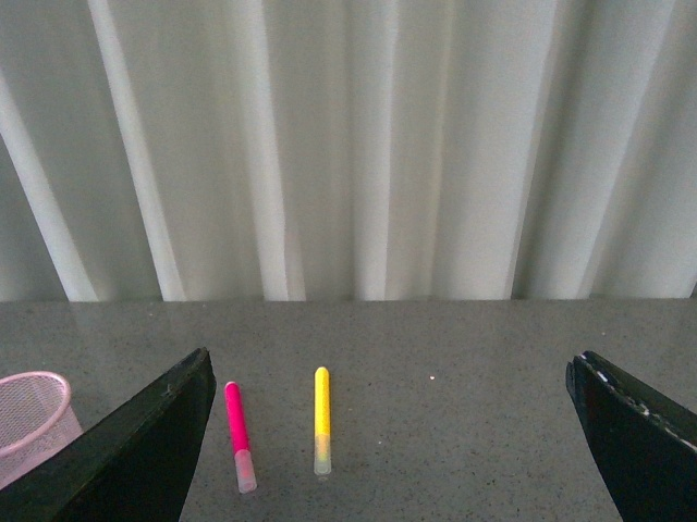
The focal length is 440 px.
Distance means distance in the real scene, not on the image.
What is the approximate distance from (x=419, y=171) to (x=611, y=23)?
0.892 ft

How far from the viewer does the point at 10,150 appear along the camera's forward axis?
0.526m

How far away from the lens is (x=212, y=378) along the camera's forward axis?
0.340 ft

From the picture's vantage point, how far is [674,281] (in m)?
0.637

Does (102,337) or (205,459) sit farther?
(102,337)

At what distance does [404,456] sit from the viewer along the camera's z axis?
412 mm

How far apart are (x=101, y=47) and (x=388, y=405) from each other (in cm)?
49.9

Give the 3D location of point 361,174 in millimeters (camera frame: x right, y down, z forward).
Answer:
(16, -124, 584)

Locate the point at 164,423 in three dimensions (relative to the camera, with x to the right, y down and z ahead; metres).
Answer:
(-0.034, 0.029, 0.079)

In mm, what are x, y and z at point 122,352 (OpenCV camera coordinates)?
(-291, 111, 553)

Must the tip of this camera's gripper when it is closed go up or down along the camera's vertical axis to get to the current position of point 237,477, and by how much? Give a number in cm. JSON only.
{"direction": "down", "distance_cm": 17.0}

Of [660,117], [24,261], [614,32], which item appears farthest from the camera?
[24,261]

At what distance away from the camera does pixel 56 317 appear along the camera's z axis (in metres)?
0.623

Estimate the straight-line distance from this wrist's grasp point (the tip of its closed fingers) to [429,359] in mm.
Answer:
453

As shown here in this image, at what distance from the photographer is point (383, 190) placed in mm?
568

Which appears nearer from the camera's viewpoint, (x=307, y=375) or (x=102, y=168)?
(x=307, y=375)

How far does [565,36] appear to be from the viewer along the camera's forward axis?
50.3cm

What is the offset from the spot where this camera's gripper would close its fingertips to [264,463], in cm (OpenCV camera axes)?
(-8.8, 16.4, 30.6)

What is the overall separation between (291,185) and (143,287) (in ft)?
1.070

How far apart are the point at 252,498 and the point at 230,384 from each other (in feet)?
0.435

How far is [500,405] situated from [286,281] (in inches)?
12.99

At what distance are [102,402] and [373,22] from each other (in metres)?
0.522

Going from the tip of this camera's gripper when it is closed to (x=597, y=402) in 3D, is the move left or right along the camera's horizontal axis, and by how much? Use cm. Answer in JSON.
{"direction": "right", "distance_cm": 4.3}

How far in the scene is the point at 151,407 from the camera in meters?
0.077

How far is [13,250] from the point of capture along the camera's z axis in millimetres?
644

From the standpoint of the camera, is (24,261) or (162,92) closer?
(162,92)

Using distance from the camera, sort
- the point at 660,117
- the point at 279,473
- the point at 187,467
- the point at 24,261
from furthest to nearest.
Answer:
the point at 24,261 → the point at 660,117 → the point at 279,473 → the point at 187,467
